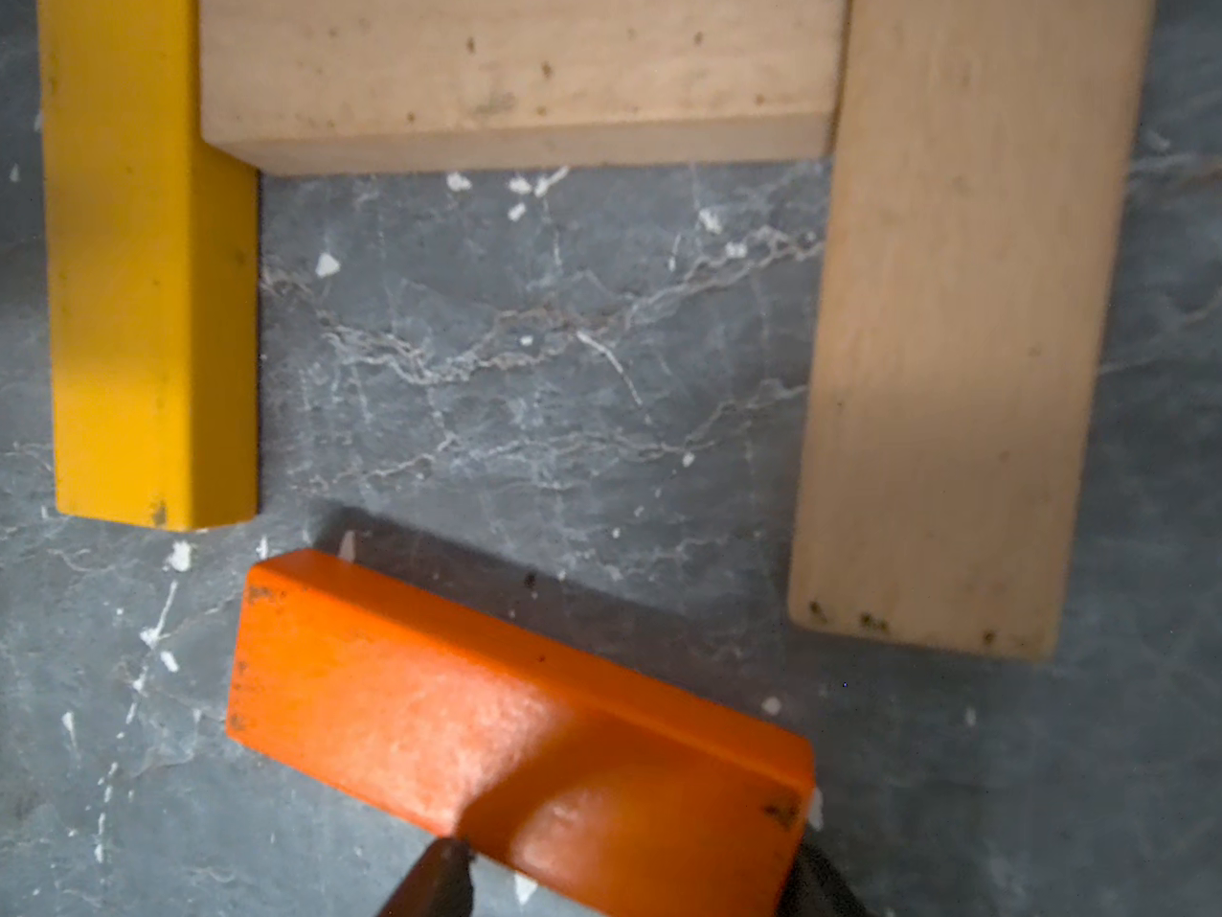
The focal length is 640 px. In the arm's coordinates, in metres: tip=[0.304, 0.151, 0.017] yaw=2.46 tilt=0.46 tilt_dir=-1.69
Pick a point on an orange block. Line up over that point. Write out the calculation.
Orange block: pixel (502, 723)
Going straight down, the gripper lands at: (635, 871)
Gap right in the image ≈ -0.017 m
Gap up in the image ≈ 0.022 m
Image right, in the arm's axes = (cos(yaw), sin(yaw)) = (cos(2.46), sin(2.46)) = (-0.777, 0.630)
Image up, in the arm's axes = (-sin(yaw), cos(yaw)) = (-0.630, -0.777)
Move = gap right × image right + gap up × image up = -0.017 × (-0.777, 0.630) + 0.022 × (-0.630, -0.777) = (-0.001, -0.028) m
Goal = tip + move = (0.304, 0.151) + (-0.001, -0.028) = (0.303, 0.123) m
Distance to move = √((-0.001)² + (-0.028)²) = 0.028 m
Lined up already (within 0.02 m)? 0.028 ≥ 0.02, so no
